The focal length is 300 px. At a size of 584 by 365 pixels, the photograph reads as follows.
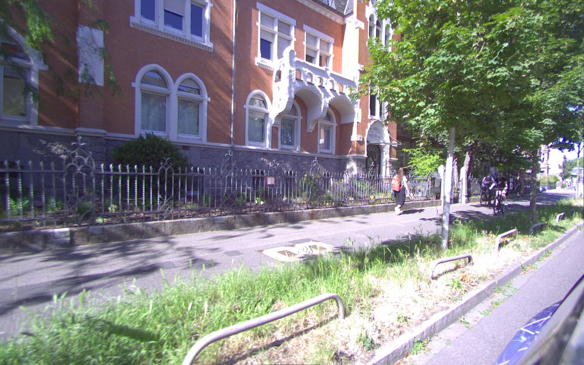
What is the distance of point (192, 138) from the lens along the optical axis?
1279 centimetres

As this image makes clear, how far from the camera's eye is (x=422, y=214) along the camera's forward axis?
10982mm

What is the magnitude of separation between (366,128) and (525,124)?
9.24m

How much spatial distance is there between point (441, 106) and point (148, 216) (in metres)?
6.11

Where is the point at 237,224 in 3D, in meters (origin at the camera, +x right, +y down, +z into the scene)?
(-1.23, 1.05, 7.28)

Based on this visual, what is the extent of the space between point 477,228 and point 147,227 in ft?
25.6

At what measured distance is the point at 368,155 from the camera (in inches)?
723

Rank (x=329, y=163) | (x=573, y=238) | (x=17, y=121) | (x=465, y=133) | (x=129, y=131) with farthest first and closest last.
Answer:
(x=329, y=163) > (x=129, y=131) > (x=17, y=121) > (x=573, y=238) > (x=465, y=133)

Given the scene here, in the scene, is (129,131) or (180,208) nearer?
(180,208)

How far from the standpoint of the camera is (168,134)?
39.9ft

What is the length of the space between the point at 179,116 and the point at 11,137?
17.9ft

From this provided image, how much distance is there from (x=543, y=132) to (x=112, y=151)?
12943 mm

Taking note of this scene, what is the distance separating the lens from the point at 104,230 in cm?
547

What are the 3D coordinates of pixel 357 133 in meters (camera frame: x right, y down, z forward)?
(4.14, -2.59, 17.89)

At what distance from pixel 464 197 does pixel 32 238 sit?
712 inches

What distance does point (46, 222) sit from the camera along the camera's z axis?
5.53m

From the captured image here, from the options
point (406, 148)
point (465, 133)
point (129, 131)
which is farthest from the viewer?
point (406, 148)

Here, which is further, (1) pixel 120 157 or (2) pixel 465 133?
(1) pixel 120 157

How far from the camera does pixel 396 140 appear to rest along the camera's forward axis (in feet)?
67.4

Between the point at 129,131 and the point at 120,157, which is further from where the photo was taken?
the point at 129,131

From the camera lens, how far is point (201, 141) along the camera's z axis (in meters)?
12.8

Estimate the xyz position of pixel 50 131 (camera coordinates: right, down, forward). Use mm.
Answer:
(-7564, -1468, 9614)

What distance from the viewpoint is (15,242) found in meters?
4.71
